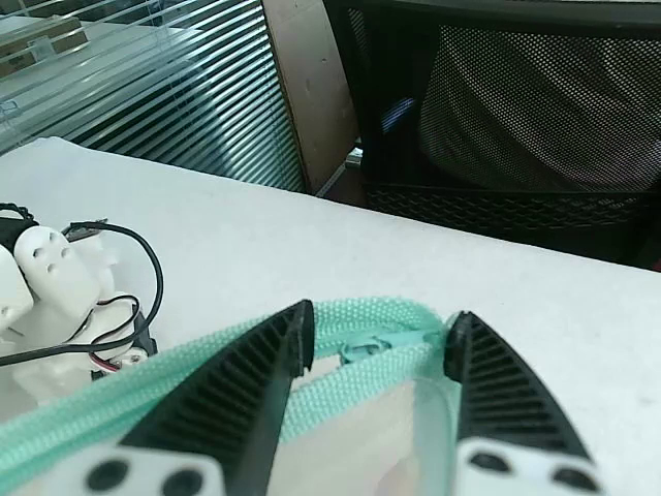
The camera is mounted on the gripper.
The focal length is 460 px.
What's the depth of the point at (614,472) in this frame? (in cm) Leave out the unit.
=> 25.1
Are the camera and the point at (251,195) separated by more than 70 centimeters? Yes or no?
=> No
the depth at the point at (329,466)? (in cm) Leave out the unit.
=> 25.8
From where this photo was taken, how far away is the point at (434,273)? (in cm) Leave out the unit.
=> 33.5
